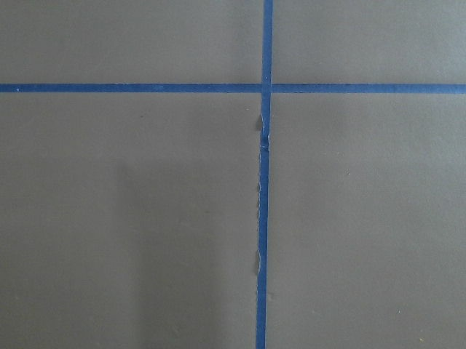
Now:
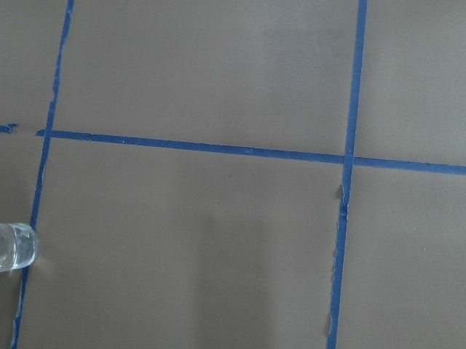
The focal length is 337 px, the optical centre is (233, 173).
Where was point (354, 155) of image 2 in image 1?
[272, 82]
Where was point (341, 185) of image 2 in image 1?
[261, 116]
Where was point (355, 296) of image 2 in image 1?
[283, 229]
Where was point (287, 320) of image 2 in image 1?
[215, 263]
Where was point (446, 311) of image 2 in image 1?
[374, 234]
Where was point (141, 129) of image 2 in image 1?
[37, 73]
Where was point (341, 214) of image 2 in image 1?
[263, 146]
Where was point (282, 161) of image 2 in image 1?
[197, 96]
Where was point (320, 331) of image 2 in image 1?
[250, 270]
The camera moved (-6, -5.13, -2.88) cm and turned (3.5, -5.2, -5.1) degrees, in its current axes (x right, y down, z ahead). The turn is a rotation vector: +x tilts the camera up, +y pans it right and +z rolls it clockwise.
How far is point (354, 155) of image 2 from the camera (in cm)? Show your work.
Same point in image 1: (272, 82)
Lens distortion: small
Without the rotation = (272, 82) rotated by (-3.5, 5.2, 5.1) degrees = (310, 108)
Shift in y = 108 - 155 = -47 px
Pixels from centre = 108 - 173 = -65 px
Depth = (focal length · move down - pixels from centre · move ahead) / shift = (337 · (-5.13) - (-65) · (-2.88)) / (-47) = (-1728.81 - 187.2) / (-47) = -1916.01 / (-47) = 40.8 cm
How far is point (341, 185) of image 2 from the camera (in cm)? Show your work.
Same point in image 1: (261, 116)
Lens distortion: small
Without the rotation = (261, 116) rotated by (-3.5, 5.2, 5.1) degrees = (296, 140)
Shift in x = 296 - 341 = -45 px
Pixels from centre = 296 - 233 = 63 px
Depth = (focal length · move right - pixels from centre · move ahead) / shift = (337 · (-6) - 63 · (-2.88)) / (-45) = (-2022 - (-181.44)) / (-45) = -1840.56 / (-45) = 40.9 cm
